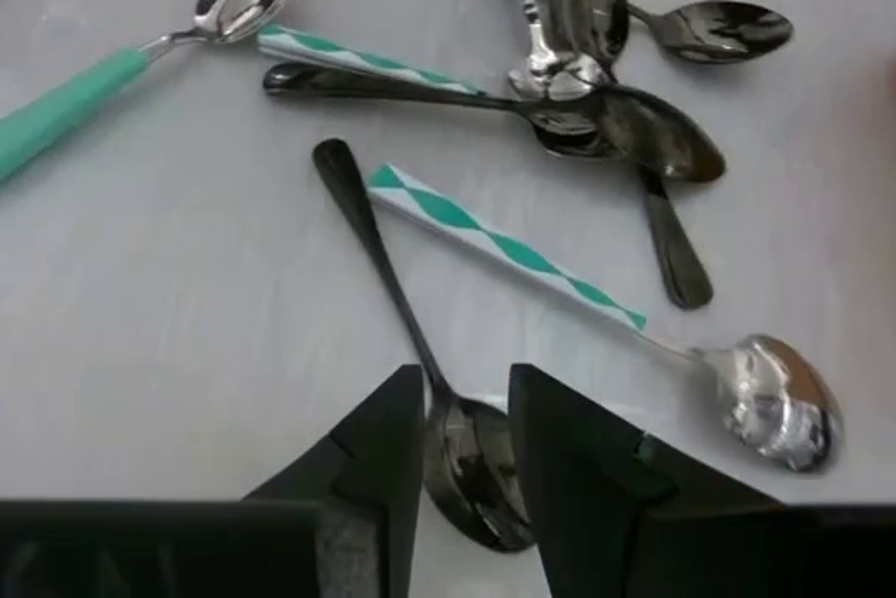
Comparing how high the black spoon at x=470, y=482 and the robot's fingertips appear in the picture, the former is lower.
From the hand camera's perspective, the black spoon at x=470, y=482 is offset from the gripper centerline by 6.2 cm down.
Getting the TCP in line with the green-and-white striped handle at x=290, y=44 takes 6.3 cm left and 7.0 cm up.
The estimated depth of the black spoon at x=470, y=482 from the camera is 17.5 cm.
